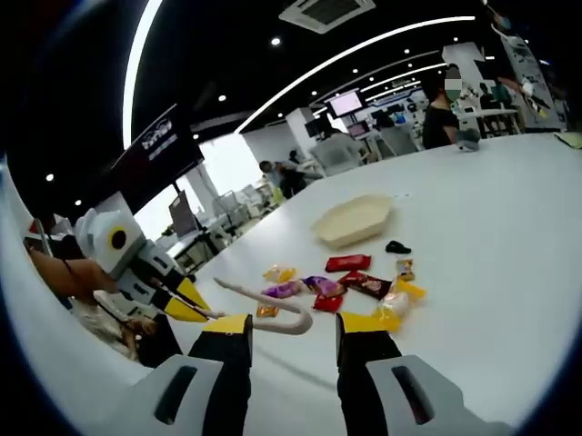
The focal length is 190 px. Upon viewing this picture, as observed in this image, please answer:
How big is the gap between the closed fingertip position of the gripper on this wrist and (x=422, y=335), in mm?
142

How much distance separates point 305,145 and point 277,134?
1011mm

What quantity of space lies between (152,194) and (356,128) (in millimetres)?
2780

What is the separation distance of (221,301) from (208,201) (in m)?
4.82

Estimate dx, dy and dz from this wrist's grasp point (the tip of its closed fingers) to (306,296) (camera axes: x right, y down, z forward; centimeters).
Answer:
(1.0, 6.6, 18.3)

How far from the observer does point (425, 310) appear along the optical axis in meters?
0.17

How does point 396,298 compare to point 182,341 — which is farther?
point 182,341

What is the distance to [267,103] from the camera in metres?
4.02

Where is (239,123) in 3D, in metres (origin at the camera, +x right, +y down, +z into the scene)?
(-1.583, -2.927, 4.861)

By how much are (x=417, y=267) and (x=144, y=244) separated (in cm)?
38.6

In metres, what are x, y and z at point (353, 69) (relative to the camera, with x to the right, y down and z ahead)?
(1.585, -4.196, 3.738)

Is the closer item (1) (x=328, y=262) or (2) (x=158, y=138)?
(1) (x=328, y=262)

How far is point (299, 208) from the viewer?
0.86 metres

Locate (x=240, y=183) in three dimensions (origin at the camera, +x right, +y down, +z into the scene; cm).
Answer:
(-152.9, -119.4, 523.5)

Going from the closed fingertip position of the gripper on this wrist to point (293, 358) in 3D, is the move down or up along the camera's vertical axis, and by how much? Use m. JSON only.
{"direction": "down", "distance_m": 0.116}

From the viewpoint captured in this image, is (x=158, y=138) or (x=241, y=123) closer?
(x=158, y=138)

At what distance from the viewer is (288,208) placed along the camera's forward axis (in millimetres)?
958

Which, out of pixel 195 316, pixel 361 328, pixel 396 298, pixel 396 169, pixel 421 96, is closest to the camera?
pixel 361 328

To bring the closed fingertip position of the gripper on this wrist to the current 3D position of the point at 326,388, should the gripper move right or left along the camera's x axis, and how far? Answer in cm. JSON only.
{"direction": "right", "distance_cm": 2.2}

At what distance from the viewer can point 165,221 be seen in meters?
3.69

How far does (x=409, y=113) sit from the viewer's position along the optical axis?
4.39 meters

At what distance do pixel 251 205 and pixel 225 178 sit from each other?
117.6cm

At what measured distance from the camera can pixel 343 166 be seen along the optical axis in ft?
6.39

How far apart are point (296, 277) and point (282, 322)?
4.46 inches

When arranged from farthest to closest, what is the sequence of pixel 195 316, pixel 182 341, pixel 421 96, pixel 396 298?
pixel 421 96, pixel 182 341, pixel 396 298, pixel 195 316

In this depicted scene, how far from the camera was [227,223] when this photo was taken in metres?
2.79

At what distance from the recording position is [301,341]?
0.743 ft
